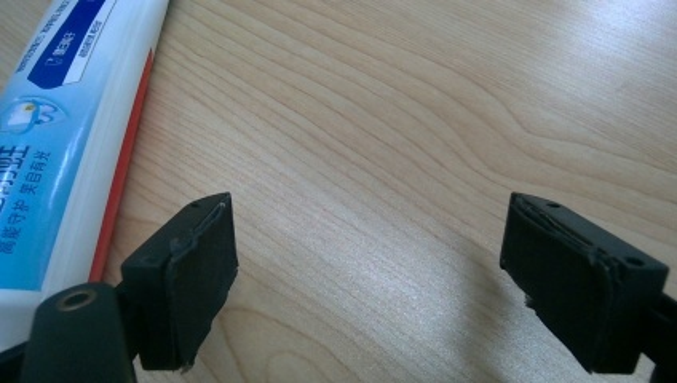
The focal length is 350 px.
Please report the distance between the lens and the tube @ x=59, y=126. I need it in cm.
10.2
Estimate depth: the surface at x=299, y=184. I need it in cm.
12.7
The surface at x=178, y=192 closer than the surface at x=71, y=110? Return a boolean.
false
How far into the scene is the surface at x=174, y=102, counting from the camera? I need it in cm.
14.8
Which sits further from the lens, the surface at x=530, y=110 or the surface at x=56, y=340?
surface at x=530, y=110
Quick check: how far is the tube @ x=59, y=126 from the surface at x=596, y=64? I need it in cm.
20.7
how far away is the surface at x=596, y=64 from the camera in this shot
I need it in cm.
15.3
